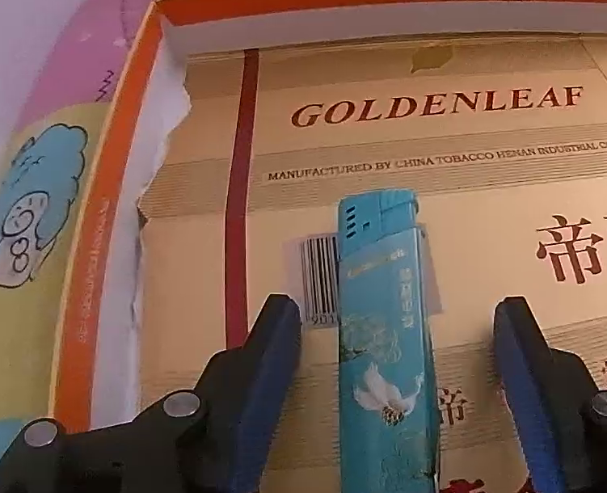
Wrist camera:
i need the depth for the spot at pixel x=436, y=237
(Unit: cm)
approximately 14.1 centimeters
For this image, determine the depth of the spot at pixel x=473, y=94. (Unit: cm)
approximately 17.2 centimeters
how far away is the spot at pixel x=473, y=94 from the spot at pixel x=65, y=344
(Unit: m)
approximately 0.158 meters
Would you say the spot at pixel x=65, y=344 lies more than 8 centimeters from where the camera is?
yes
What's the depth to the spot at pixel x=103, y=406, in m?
approximately 0.117 meters
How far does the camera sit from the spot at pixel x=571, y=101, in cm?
approximately 16.5 centimeters
